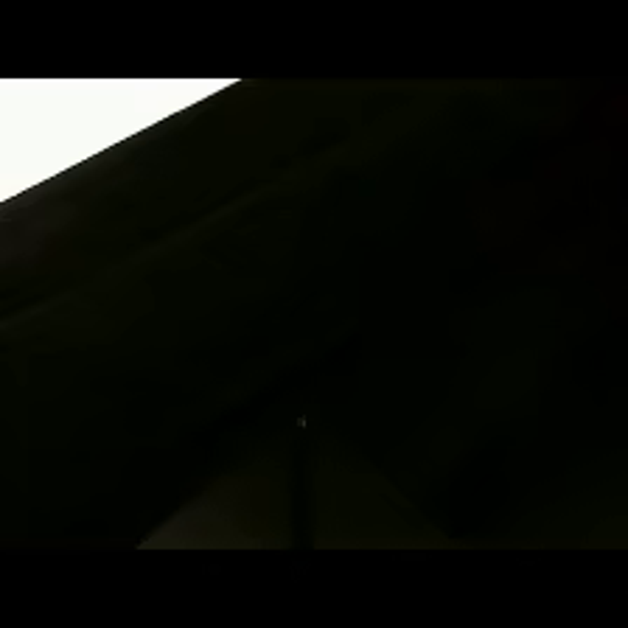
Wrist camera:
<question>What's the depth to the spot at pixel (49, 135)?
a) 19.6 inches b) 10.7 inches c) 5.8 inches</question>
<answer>b)</answer>
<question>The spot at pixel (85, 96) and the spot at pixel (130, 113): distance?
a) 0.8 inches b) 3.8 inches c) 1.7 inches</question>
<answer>a)</answer>
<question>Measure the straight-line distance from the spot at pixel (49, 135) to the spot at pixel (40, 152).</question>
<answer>0.3 inches</answer>
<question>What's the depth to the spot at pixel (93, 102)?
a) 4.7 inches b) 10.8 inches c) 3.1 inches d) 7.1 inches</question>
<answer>b)</answer>
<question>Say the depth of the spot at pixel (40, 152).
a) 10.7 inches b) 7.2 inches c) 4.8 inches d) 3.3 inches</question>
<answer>a)</answer>
